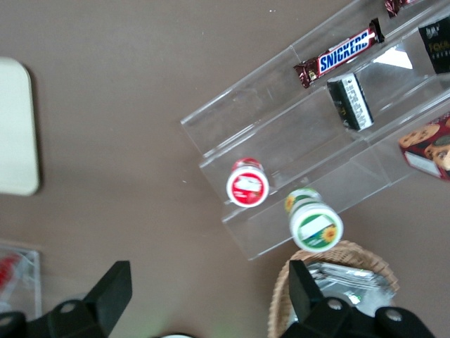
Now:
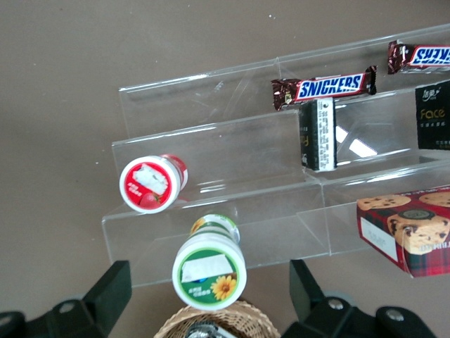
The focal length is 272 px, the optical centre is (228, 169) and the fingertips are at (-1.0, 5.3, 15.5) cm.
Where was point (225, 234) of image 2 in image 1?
[315, 202]
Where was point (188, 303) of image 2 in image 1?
[309, 250]
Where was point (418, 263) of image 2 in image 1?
out of view
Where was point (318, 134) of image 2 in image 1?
[351, 104]
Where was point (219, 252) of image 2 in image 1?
[318, 215]
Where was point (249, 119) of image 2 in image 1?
[291, 108]
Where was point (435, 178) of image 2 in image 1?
out of view
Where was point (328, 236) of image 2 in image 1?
[384, 173]
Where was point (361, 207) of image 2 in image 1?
[402, 146]
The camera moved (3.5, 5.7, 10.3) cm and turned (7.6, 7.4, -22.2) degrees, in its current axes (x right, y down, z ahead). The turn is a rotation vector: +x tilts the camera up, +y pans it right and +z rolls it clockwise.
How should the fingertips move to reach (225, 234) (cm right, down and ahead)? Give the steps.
Match in image 1: (315, 202)
Lens distortion: small
Without the rotation = (315, 202) rotated by (-7.6, -7.4, 22.2) degrees = (255, 261)
Shift in x = 255 - 225 = 30 px
Pixels from centre = 255 - 228 = 27 px
Depth = (focal length * move right - pixels from centre * move ahead) / shift = (272 * 3.5 - 27 * 10.3) / 30 = (952 - 278.1) / 30 = 673.9 / 30 = 22.5 cm
Right of the camera = (x - centre x) * depth / focal length = (225 - 228) * 22.5 / 272 = -0.2 cm
Down from the camera = (y - centre y) * depth / focal length = (234 - 169) * 22.5 / 272 = 5.4 cm
Offset = (right, down, depth) - fingertips = (-0.2, 5.4, 22.5) - (-1.0, 5.3, 15.5) = (0.8, 0.1, 7.0) cm
Between the fingers? no
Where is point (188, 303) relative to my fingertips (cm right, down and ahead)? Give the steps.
Match in image 1: (309, 250)
Lens distortion: small
Without the rotation = (309, 250) rotated by (-7.6, -7.4, 22.2) degrees = (232, 307)
Shift in x = 232 - 188 = 44 px
Pixels from centre = 232 - 228 = 4 px
Depth = (focal length * move right - pixels from centre * move ahead) / shift = (272 * 3.5 - 4 * 10.3) / 44 = (952 - 41.2) / 44 = 910.8 / 44 = 20.7 cm
Right of the camera = (x - centre x) * depth / focal length = (188 - 228) * 20.7 / 272 = -3.0 cm
Down from the camera = (y - centre y) * depth / focal length = (303 - 169) * 20.7 / 272 = 10.2 cm
Offset = (right, down, depth) - fingertips = (-3.0, 10.2, 20.7) - (-1.0, 5.3, 15.5) = (-2.0, 4.9, 5.2) cm
Between the fingers? no
